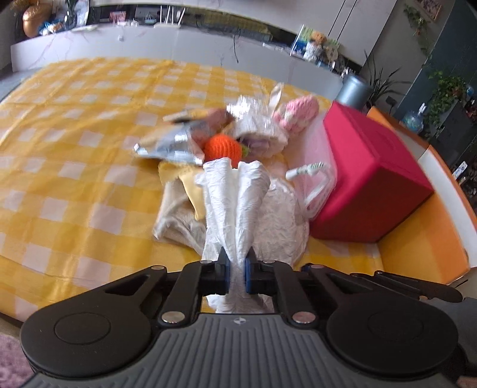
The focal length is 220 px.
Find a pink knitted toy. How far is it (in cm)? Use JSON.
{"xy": [294, 116], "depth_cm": 27.3}
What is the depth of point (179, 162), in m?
0.205
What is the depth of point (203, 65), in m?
0.472
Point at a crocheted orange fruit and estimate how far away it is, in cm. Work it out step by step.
Pixel: (221, 146)
Opposite edges: (204, 145), (241, 154)
Size in the image = sqrt((241 - 204)^2 + (154 - 145)^2) = 38 px
Physical size: about 3.9 cm
Depth = focal length * physical size / size in the image = 220 * 3.9 / 38 = 22.6 cm
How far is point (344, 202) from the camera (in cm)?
19.1
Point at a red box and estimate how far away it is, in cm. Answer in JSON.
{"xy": [381, 184], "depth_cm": 16.8}
